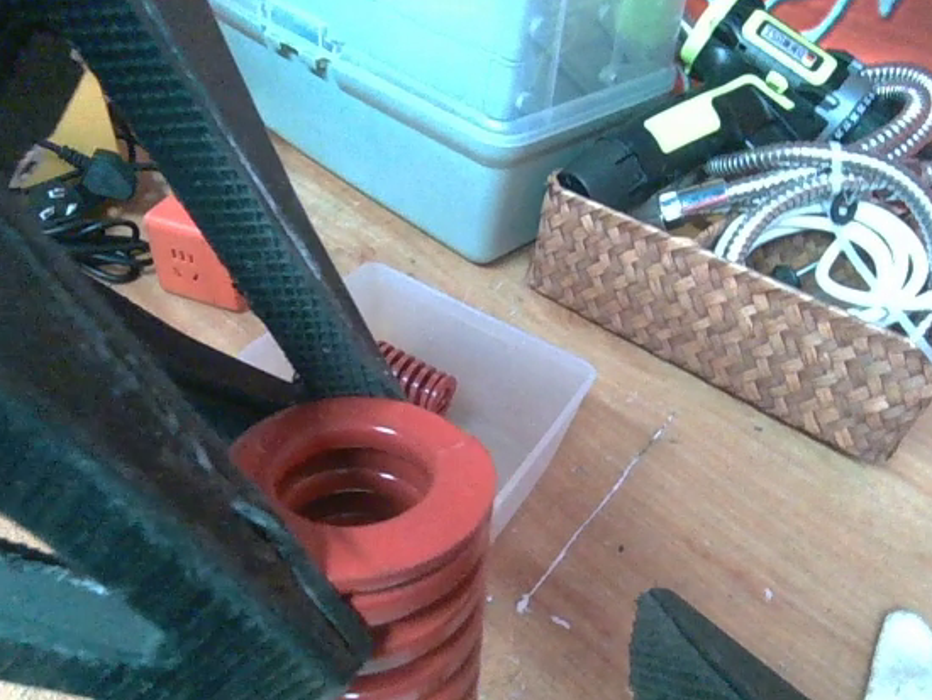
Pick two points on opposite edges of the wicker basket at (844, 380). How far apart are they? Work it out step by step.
Real size ≈ 25.0 cm
Edge pixels: (546, 197), (929, 400)
Apparent size = √((929 − 546)² + (400 − 197)²) = 433 px
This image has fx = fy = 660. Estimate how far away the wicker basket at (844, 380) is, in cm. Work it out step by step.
Depth = focal length × real size / apparent size = 660 × 25.0 / 433 = 38.1 cm
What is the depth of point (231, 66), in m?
0.072
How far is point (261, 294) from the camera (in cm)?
7.6
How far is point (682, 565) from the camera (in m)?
0.337
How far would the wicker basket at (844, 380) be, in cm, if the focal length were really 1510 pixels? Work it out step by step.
Depth = focal length × real size / apparent size = 1510 × 25.0 / 433 = 87.2 cm
